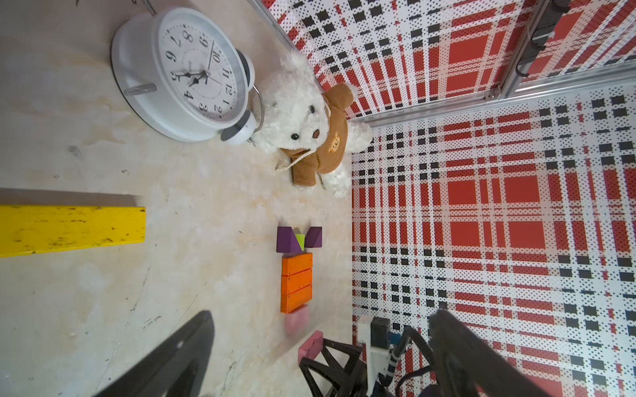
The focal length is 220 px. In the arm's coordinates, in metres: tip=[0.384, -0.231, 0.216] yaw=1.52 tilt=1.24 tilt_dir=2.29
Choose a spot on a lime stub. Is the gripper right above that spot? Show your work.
Lime stub: at (301, 241)
Spot straight below the gripper: (97, 293)
Offset right in the picture ≈ 0.280 m
Offset up in the picture ≈ 0.055 m
Picture right, in the arm's axes = (cos(yaw), sin(yaw)) = (cos(1.52), sin(1.52)) = (0.051, 0.999)
Picture up, in the arm's axes = (-sin(yaw), cos(yaw)) = (-0.999, 0.051)
Move = offset right × picture right + offset up × picture up = 0.280 × (0.051, 0.999) + 0.055 × (-0.999, 0.051) = (-0.041, 0.283) m
New position = tip + move = (0.384, -0.231) + (-0.041, 0.283) = (0.343, 0.052) m
Length of the move = √((-0.041)² + 0.283²) = 0.286 m
Lined up (within 0.02 m)? 0.286 ≥ 0.02, so no
